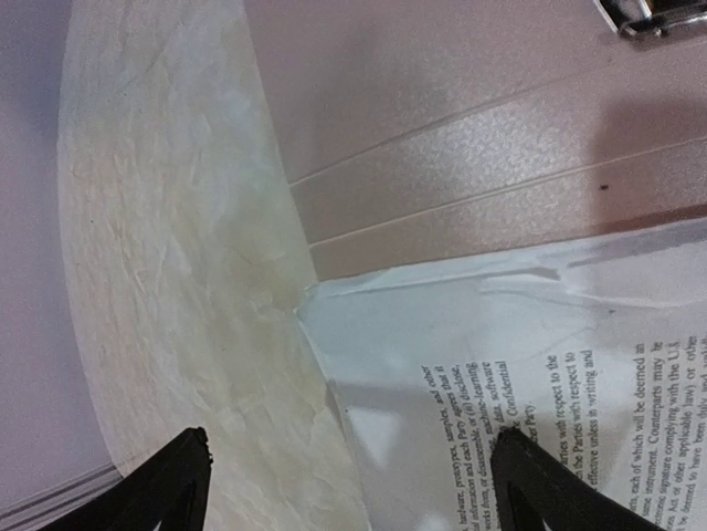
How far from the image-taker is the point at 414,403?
0.106 metres

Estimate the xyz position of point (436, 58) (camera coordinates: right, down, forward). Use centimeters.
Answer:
(2.2, -5.1, 8.5)

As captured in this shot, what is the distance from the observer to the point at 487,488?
9.5cm

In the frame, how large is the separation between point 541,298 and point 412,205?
41mm

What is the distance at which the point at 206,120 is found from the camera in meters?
0.143

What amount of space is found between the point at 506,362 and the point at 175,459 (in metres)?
0.084

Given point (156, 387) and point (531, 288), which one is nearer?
point (531, 288)

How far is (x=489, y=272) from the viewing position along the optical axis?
0.285ft

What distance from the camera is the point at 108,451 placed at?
1.502 feet

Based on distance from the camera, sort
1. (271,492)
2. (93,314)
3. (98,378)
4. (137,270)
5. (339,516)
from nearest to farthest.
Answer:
(339,516) → (271,492) → (137,270) → (93,314) → (98,378)

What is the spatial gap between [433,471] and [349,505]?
0.054m

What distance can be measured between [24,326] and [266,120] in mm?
455

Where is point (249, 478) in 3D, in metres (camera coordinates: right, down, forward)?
(-0.057, 0.122, 0.181)

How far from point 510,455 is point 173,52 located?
211 mm

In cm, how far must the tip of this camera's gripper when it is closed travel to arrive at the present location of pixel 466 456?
3.5

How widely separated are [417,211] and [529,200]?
0.030 metres

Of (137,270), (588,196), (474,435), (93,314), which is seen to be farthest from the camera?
(93,314)

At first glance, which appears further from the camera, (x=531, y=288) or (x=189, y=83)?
(x=189, y=83)

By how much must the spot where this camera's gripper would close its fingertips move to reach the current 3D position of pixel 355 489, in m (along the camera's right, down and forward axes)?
(0.001, 0.039, 0.039)

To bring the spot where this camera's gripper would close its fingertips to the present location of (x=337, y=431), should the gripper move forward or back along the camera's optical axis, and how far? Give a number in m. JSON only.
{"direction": "forward", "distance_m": 0.038}

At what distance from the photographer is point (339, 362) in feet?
0.399

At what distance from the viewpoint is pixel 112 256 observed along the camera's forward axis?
236 millimetres

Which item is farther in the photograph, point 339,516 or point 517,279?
point 339,516

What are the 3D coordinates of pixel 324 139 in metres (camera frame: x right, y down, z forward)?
(-0.008, -0.036, 0.110)

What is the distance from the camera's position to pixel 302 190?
11.9cm

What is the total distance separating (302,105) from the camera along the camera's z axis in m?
0.113

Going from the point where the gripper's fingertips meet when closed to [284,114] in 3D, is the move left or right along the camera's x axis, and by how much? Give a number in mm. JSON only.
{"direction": "left", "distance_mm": 22}
